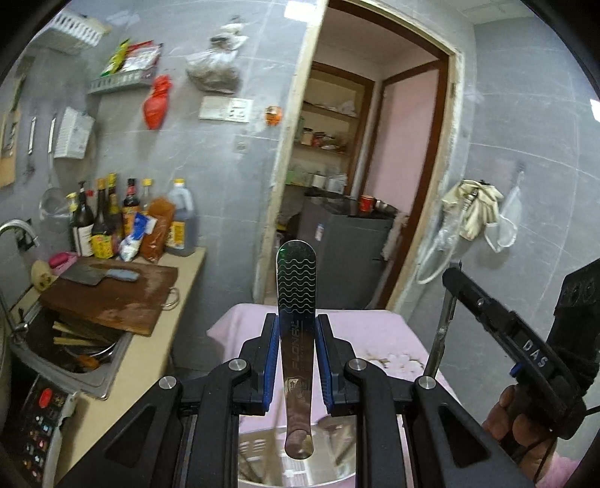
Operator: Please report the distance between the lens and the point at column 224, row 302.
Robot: Roughly 93.9 cm from the viewpoint.
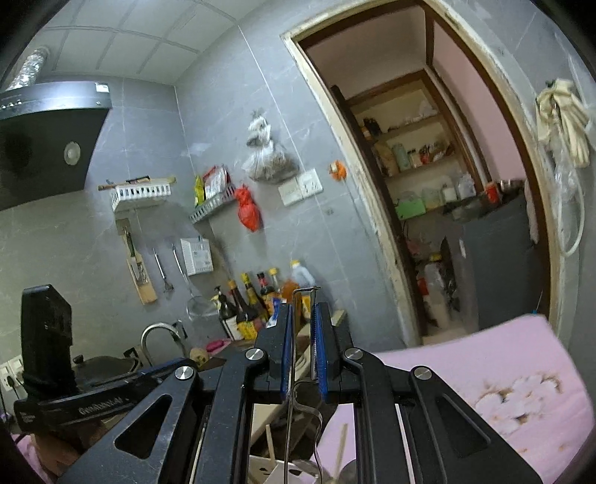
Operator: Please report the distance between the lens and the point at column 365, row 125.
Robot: Roughly 180.4 cm from the viewpoint.
